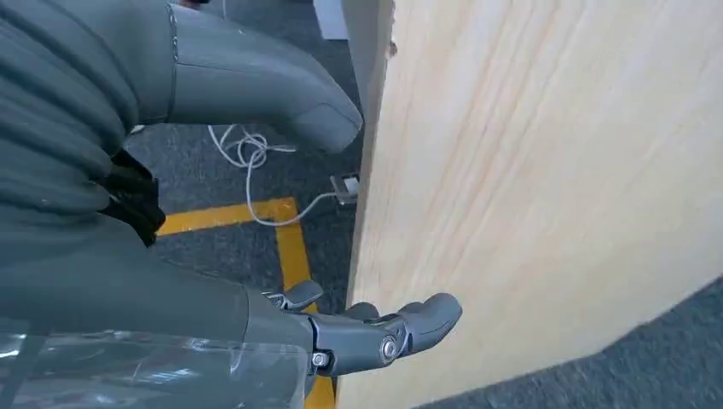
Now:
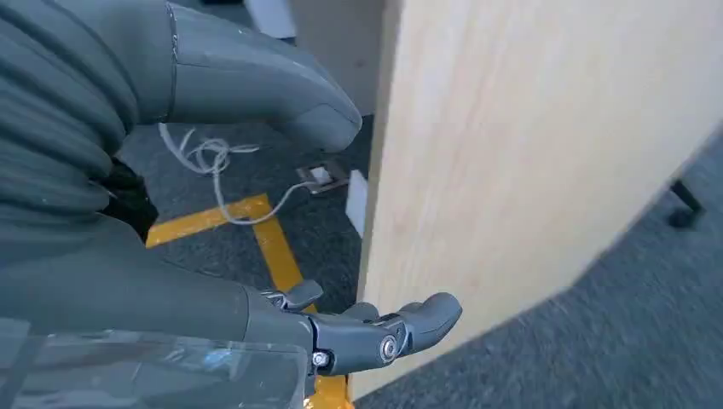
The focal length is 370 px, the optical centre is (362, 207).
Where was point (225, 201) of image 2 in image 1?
[253, 199]
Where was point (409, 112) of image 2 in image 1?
[395, 185]
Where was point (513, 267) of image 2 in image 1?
[526, 332]
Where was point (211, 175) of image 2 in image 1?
[246, 170]
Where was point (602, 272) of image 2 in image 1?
[638, 343]
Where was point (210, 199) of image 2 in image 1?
[241, 194]
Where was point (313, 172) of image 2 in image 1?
[345, 182]
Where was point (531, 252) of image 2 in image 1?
[549, 320]
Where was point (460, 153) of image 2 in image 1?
[460, 227]
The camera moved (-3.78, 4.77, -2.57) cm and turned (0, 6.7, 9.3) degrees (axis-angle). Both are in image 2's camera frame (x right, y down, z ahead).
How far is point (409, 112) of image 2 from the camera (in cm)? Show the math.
In image 1: (395, 185)
Lens distortion: small
With the camera's turn undone = (395, 185) rotated by (0, -6.7, -9.3) degrees = (348, 184)
Disparity in y = 184 - 112 = 72 px
Pixels from centre = 184 - 207 = -23 px
Depth = (focal length * move down - pixels from centre * move ahead) / disparity = (370 * 4.77 - (-23) * (-2.57)) / 72 = (1764.9 - 59.11) / 72 = 1705.79 / 72 = 23.7 cm
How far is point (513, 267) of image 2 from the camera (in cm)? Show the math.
In image 1: (526, 332)
Lens distortion: small
With the camera's turn undone = (526, 332) rotated by (0, -6.7, -9.3) degrees = (494, 303)
Disparity in y = 303 - 267 = 36 px
Pixels from centre = 303 - 207 = 96 px
Depth = (focal length * move down - pixels from centre * move ahead) / disparity = (370 * 4.77 - 96 * (-2.57)) / 36 = (1764.9 - (-246.72)) / 36 = 2011.62 / 36 = 55.9 cm
